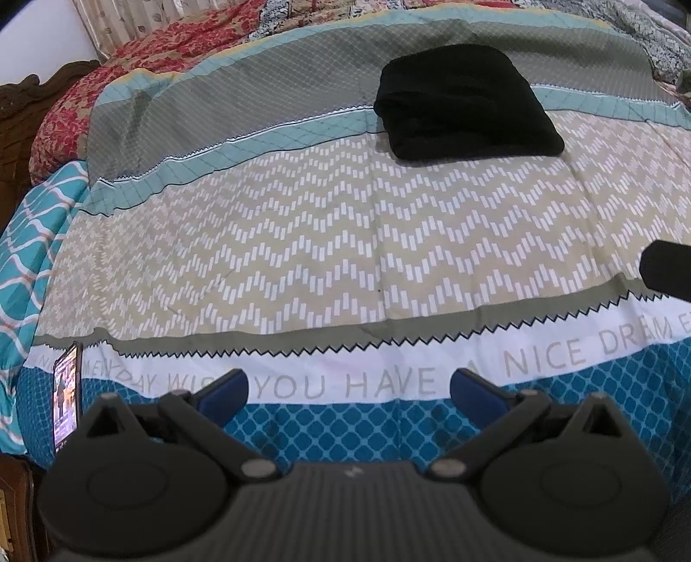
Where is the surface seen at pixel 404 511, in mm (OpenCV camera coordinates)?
(9, 38, 48)

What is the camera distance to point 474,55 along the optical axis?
331 mm

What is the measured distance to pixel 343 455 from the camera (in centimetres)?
18.9

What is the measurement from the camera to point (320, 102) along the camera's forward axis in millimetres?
463

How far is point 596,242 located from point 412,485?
26.5 cm

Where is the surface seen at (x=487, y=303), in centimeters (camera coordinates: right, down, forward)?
(9.9, 0.3, 22.6)

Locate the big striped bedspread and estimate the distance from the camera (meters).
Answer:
(302, 241), 0.300 meters

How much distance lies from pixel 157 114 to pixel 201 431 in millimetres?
733

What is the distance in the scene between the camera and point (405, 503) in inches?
1.97

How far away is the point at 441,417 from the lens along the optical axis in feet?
0.63

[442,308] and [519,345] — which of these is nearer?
[519,345]

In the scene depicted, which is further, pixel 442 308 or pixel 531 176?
pixel 531 176

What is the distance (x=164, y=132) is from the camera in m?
0.51

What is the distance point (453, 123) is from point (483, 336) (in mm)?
233

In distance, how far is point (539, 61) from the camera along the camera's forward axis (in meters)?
0.41

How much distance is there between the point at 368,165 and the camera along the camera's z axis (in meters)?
0.34

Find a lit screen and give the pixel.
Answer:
(68, 399)

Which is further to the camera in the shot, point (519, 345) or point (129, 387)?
point (129, 387)

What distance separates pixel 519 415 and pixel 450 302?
0.16 m
